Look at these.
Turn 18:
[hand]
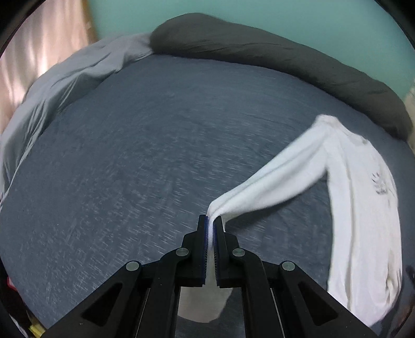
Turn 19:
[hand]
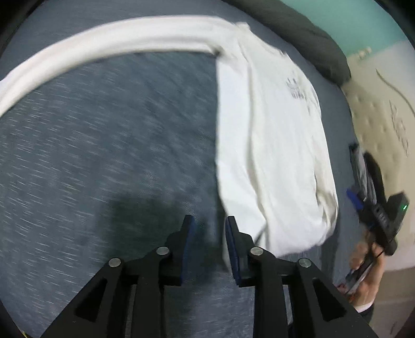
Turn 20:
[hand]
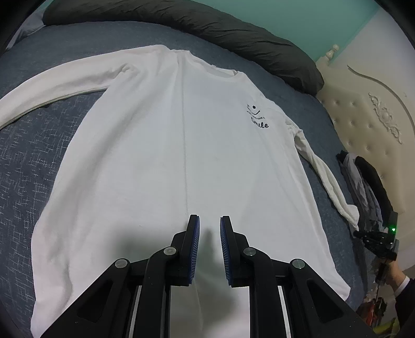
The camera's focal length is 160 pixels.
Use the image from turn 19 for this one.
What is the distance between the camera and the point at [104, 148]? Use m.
0.138 meters
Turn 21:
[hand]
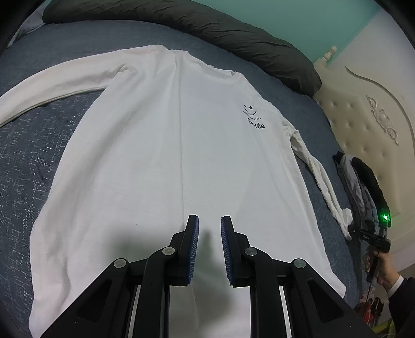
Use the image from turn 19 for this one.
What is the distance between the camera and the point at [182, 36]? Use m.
0.218 meters
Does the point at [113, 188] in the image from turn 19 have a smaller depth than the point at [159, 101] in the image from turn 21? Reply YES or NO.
YES
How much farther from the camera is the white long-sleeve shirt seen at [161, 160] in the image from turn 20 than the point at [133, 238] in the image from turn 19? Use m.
0.047 meters
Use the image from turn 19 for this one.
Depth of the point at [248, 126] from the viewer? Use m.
0.231 meters
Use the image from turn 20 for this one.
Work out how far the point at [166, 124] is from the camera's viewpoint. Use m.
0.210 meters
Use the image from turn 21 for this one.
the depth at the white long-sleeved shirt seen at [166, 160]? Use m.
0.192 meters
